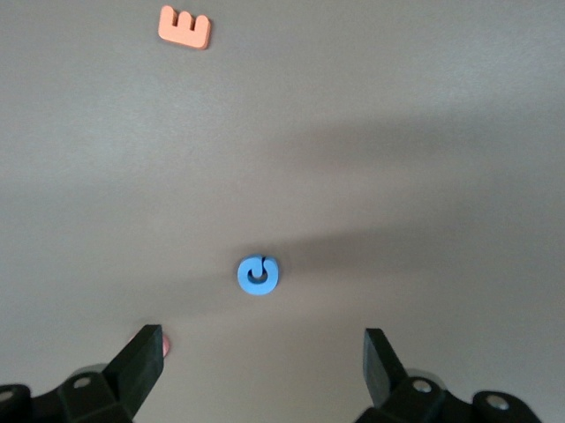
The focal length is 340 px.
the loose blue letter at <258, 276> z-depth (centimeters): 26.7
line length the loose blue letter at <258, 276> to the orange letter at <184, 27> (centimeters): 18.3
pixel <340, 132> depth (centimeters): 24.8
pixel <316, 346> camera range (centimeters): 29.0
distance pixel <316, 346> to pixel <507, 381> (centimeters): 17.1
